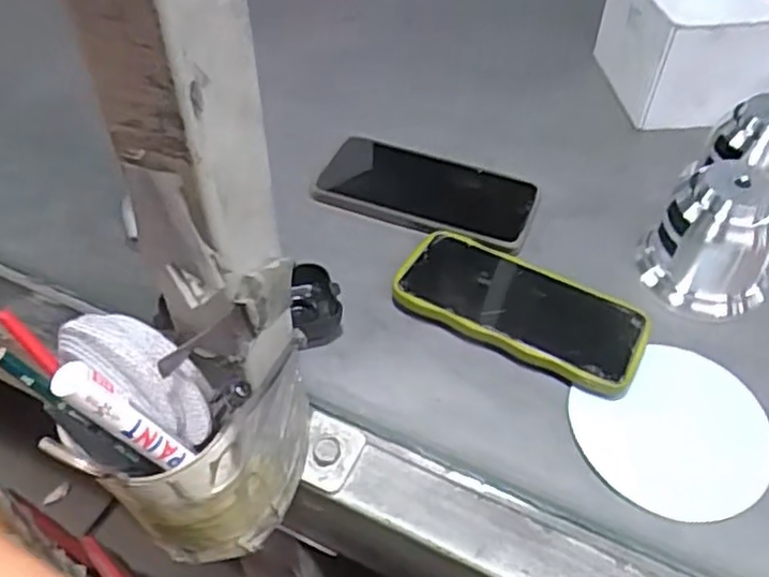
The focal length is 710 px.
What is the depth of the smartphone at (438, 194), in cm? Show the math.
Opposite edges: (324, 167), (529, 222)
Actual span parallel to the image plane ≈ 16.1 cm
Span in the image = √((529 - 324)² + (222 - 167)²) = 212 px
Depth = focal length × actual span / span in the image = 710 × 16.1 / 212 = 53.9 cm
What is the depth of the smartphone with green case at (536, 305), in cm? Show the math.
Opposite edges: (404, 262), (640, 362)
Actual span parallel to the image plane ≈ 16.9 cm
Span in the image = √((640 - 404)² + (362 - 262)²) = 256 px
Depth = focal length × actual span / span in the image = 710 × 16.9 / 256 = 46.9 cm
